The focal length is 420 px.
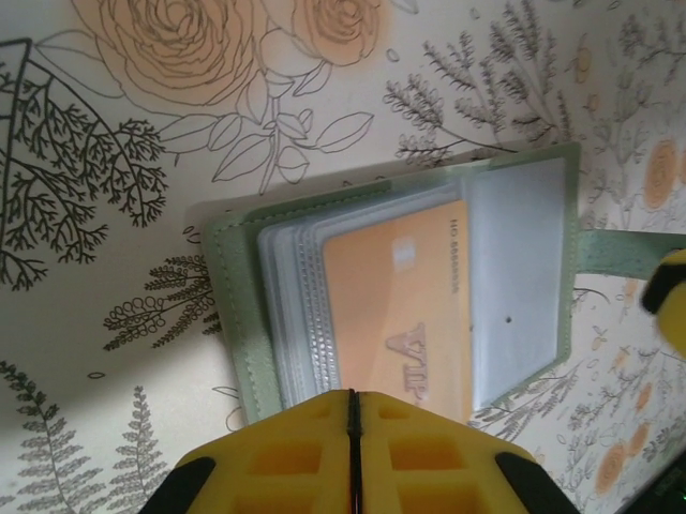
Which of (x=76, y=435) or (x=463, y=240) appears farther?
(x=463, y=240)

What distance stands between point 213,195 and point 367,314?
5.3 centimetres

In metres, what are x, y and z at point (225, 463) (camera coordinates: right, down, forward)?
(-0.018, 0.031, 0.062)

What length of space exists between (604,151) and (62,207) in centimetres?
21.6

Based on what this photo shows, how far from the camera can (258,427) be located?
0.239 feet

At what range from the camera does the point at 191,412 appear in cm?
11.0

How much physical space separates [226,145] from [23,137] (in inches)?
1.57

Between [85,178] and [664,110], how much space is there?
27.0 centimetres

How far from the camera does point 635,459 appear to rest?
31.4cm

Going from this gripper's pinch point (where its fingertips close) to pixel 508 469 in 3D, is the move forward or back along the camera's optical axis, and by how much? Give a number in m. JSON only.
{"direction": "back", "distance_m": 0.035}

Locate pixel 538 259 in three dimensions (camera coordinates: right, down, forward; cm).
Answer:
(8.3, 0.1, 18.0)

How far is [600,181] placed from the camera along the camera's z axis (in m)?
0.201

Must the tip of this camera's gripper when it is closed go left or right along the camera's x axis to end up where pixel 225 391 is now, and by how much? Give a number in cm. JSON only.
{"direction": "left", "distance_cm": 3.5}

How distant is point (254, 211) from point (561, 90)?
0.139 metres

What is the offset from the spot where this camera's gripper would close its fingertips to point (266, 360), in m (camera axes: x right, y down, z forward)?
(-0.025, -0.005, 0.025)

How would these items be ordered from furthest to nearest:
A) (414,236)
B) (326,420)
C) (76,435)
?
(414,236) → (76,435) → (326,420)

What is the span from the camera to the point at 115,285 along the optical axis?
9.4cm

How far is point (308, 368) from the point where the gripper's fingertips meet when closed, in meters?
0.029

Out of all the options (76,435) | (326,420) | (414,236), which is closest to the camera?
(326,420)

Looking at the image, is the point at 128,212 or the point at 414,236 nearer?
the point at 128,212

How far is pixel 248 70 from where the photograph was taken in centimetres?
10.0

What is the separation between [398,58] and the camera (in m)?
0.123

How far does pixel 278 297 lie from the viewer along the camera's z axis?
4.42 inches

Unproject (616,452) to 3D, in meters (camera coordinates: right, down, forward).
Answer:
(0.189, 0.136, 0.289)

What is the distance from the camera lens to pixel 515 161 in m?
0.160

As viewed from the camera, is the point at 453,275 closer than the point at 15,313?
No
